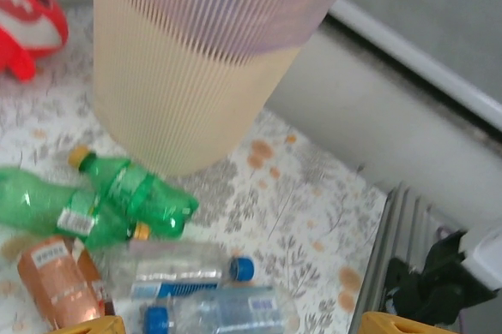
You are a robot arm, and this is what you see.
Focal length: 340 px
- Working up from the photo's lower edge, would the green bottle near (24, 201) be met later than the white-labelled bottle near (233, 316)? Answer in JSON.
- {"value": "yes"}
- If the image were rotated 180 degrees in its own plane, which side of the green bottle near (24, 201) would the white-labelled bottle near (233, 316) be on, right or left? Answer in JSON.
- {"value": "left"}
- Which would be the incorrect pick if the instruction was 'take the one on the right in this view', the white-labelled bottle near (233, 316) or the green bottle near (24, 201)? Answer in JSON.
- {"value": "the green bottle"}
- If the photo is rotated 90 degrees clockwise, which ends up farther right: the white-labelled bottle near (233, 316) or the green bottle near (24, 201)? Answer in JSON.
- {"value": "the green bottle"}
